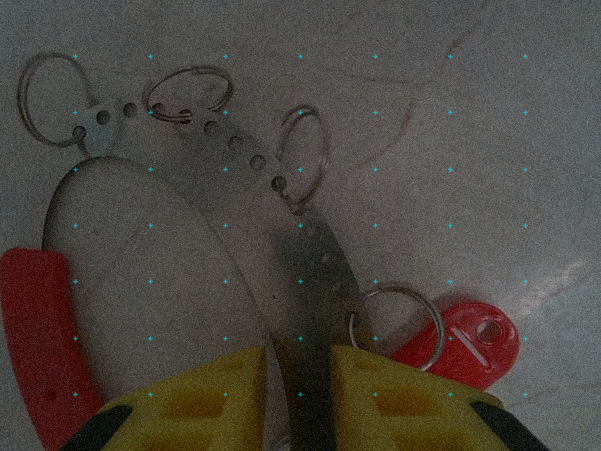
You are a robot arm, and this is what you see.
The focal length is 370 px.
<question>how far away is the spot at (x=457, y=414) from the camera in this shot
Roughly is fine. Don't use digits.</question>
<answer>Sixty millimetres</answer>
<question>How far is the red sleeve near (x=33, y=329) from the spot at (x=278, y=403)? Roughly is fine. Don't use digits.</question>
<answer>Seventy-one millimetres</answer>
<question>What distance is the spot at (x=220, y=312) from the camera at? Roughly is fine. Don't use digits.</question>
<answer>One hundred two millimetres</answer>
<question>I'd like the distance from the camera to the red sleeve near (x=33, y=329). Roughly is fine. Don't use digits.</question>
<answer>One hundred one millimetres</answer>
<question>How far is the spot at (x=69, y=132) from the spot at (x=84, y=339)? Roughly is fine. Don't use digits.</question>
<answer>Sixty millimetres</answer>
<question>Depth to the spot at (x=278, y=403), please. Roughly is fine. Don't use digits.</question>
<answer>One hundred one millimetres</answer>
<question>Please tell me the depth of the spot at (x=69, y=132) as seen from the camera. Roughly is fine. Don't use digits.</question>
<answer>One hundred six millimetres</answer>
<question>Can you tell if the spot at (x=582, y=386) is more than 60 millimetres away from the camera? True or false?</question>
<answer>True</answer>
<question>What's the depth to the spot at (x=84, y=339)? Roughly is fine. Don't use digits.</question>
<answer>One hundred five millimetres</answer>
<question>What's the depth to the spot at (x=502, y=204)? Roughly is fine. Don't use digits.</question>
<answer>Ninety-seven millimetres</answer>
